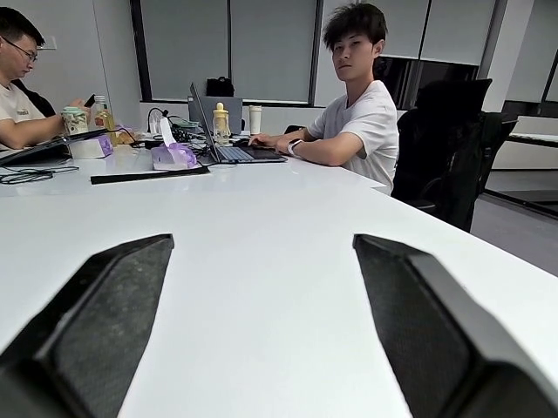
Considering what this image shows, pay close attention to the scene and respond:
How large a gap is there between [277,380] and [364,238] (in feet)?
0.433

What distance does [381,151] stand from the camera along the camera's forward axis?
0.906 m

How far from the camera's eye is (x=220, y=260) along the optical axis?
12.25 inches

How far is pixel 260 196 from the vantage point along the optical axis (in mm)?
544

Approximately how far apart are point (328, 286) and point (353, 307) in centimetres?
3.6

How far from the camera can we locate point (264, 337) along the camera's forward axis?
8.25 inches

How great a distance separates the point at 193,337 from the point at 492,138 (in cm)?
124.9

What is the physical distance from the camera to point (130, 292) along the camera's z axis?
0.238 feet

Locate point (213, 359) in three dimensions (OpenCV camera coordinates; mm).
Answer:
(-43, 97, 190)

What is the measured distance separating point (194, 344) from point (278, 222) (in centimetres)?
24.8

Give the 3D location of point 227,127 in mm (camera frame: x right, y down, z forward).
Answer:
(-202, -426, 1164)

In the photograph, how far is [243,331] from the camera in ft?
0.704

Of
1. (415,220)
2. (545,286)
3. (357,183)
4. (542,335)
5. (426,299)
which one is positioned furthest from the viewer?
(357,183)

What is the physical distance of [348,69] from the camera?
0.901 m

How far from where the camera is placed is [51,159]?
788 millimetres

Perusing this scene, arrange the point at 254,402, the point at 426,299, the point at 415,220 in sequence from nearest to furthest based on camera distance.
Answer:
the point at 426,299
the point at 254,402
the point at 415,220

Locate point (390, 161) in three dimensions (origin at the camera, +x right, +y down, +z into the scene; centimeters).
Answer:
(40.9, -22.0, 92.7)

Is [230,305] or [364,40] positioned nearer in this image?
[230,305]

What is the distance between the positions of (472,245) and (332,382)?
0.312m

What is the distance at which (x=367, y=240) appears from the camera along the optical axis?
9.1 centimetres

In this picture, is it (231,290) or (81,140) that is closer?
(231,290)

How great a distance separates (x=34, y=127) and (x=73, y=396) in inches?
50.89
